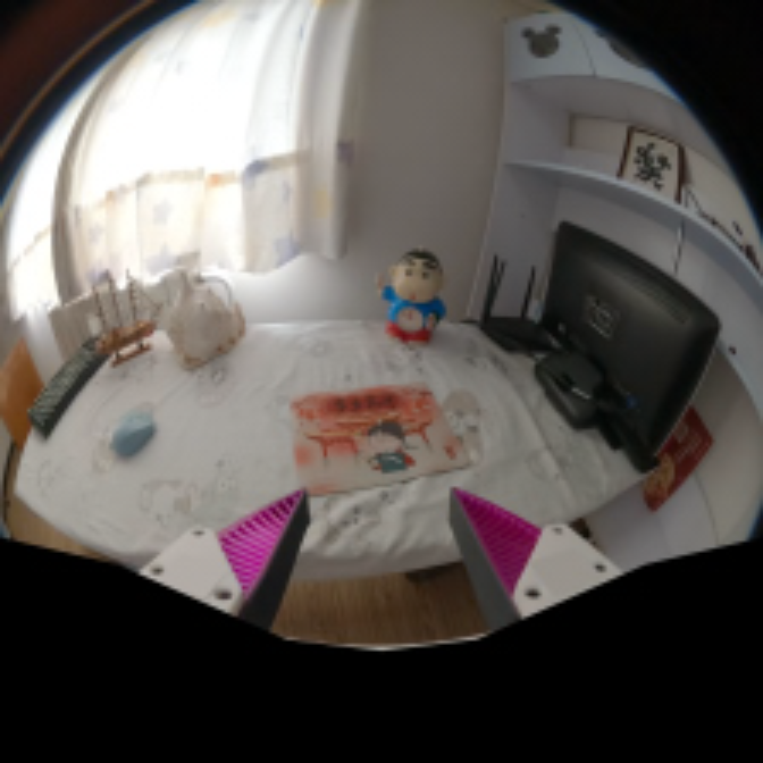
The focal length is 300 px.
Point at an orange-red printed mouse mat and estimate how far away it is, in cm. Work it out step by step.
Position in the image: (369, 424)
Edge pixels: (293, 446), (452, 429)
Size in the image = √((452 − 293)² + (446 − 429)²) = 160 px
Actual size ≈ 26.5 cm
Depth = focal length × actual size / size in the image = 300 × 26.5 / 160 = 49.7 cm
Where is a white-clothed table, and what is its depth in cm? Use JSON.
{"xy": [512, 461], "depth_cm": 45.6}
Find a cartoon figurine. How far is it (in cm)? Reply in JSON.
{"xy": [413, 298], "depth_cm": 62.2}
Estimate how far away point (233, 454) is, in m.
0.403
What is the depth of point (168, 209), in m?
0.589
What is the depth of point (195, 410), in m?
0.456
